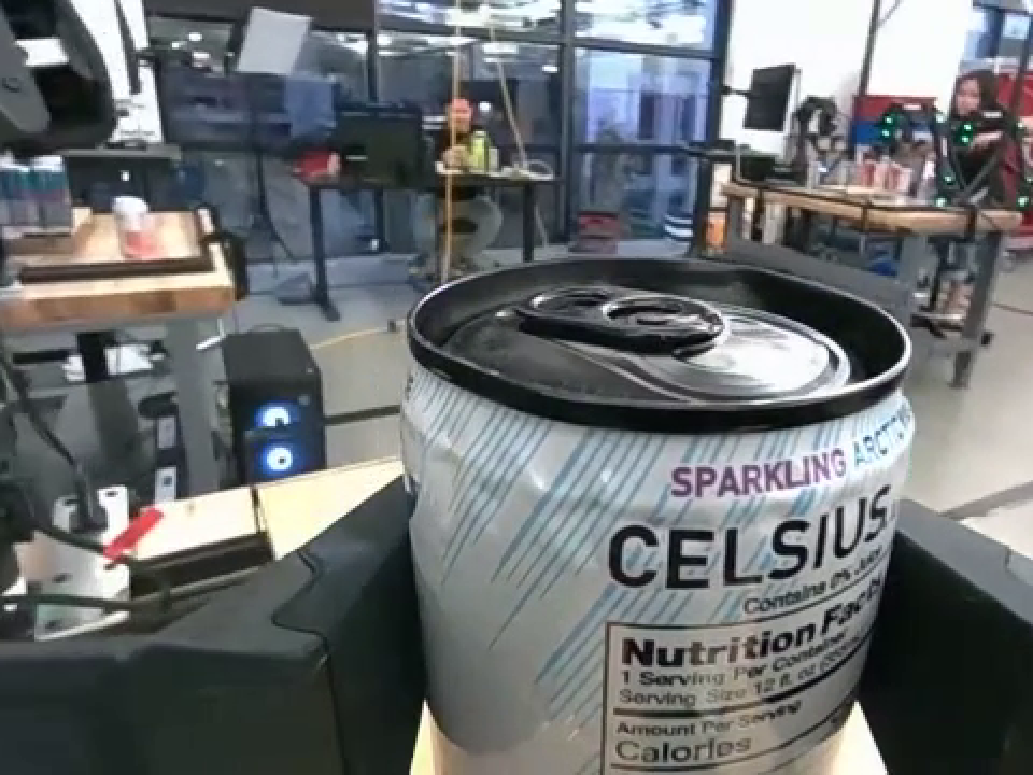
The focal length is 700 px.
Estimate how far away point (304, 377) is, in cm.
181.4
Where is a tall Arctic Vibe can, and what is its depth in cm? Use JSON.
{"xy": [659, 423], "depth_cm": 5.9}
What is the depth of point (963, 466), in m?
2.500
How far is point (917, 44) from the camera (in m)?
3.784
